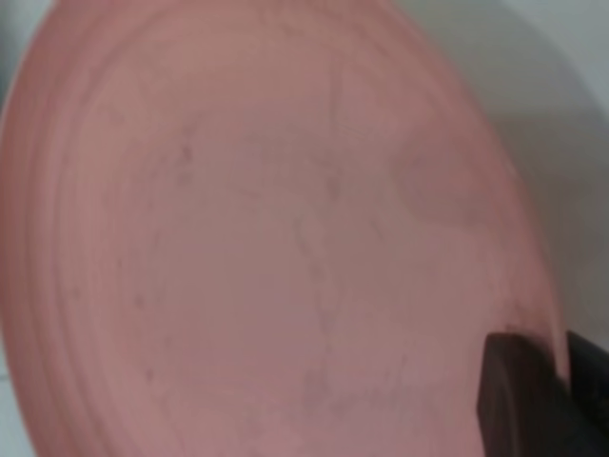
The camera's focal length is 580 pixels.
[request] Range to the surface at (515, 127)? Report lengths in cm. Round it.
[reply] 14
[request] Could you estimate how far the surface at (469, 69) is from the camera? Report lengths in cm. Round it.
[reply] 15
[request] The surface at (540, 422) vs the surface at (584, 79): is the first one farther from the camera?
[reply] Nope
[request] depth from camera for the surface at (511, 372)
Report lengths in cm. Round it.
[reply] 10
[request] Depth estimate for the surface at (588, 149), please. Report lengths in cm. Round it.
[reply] 13
